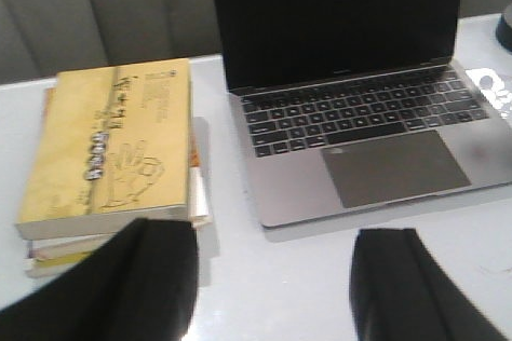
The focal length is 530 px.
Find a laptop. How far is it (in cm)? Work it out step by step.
Location: (360, 116)
Edges: (224, 69), (456, 26)
Apparent size = sqrt((456 - 224)**2 + (69 - 26)**2) = 236 px
Real size ~ 29.4 cm
Depth = focal length * real size / apparent size = 530 * 29.4 / 236 = 66.0 cm
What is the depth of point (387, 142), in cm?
58.2
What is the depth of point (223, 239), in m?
0.508
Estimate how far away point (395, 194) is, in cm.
53.0
